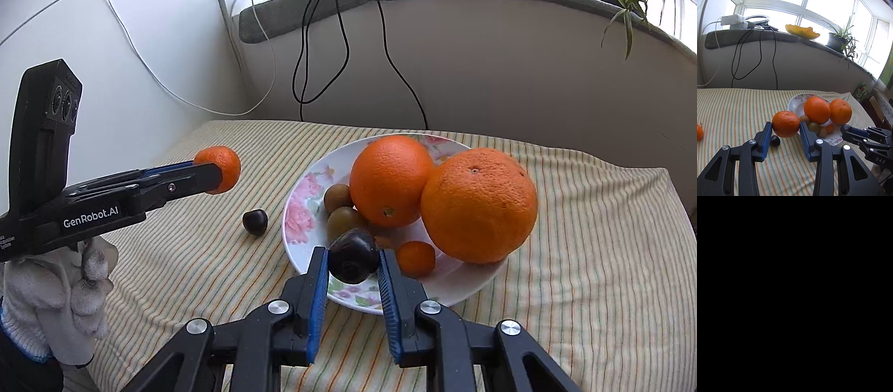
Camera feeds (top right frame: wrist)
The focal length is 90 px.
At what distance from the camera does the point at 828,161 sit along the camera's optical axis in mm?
53

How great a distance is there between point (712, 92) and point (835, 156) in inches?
13.44

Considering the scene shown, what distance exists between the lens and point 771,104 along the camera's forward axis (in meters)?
0.259

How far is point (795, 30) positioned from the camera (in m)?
0.351

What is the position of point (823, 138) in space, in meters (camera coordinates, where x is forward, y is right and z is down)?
(0.205, 0.071, 0.098)

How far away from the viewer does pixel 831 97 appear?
0.388 metres

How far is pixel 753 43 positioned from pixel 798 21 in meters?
0.965

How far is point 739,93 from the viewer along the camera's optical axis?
0.248 metres

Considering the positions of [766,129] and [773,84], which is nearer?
[766,129]

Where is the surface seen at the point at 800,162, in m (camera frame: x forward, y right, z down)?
(0.154, 0.014, 0.131)

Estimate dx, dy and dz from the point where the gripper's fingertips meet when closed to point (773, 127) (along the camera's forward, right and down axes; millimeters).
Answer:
(-15, -15, 1)

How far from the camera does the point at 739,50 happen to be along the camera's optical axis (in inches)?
11.54

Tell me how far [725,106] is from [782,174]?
0.215 meters

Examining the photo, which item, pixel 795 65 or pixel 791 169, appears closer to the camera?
pixel 791 169

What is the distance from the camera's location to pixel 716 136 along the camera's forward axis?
0.132 meters

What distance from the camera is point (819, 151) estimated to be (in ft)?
0.232

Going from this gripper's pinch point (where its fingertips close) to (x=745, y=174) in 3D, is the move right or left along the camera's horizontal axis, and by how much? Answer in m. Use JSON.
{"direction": "left", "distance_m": 0.017}

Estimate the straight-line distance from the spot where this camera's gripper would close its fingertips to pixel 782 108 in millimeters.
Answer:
132

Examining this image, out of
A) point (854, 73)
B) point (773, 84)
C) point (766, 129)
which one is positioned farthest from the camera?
point (854, 73)

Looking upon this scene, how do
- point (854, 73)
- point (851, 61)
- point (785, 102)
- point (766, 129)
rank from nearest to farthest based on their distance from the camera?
point (766, 129)
point (785, 102)
point (851, 61)
point (854, 73)

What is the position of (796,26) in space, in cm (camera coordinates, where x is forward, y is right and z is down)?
(33.0, 1.7, -32.6)

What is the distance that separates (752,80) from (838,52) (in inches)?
19.91

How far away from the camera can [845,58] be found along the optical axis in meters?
0.503

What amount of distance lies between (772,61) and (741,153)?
39.3cm

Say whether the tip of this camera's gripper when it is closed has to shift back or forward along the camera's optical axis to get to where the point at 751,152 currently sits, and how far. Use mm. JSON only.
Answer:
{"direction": "back", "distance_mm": 68}

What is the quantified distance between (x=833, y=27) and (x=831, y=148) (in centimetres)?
68.6

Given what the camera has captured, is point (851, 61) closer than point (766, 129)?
No
